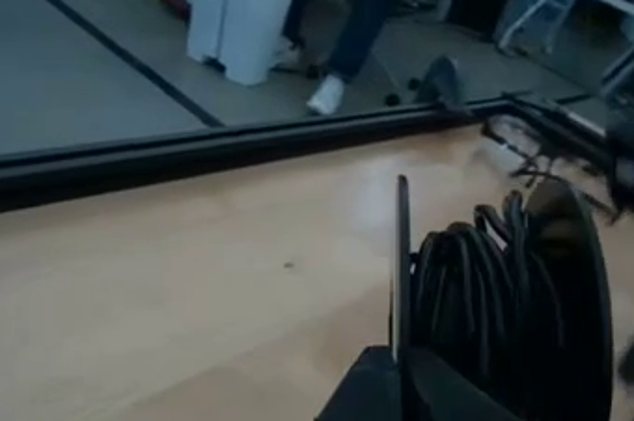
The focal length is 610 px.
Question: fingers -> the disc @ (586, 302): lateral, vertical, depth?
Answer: right 4.1 cm, up 0.5 cm and forward 2.1 cm

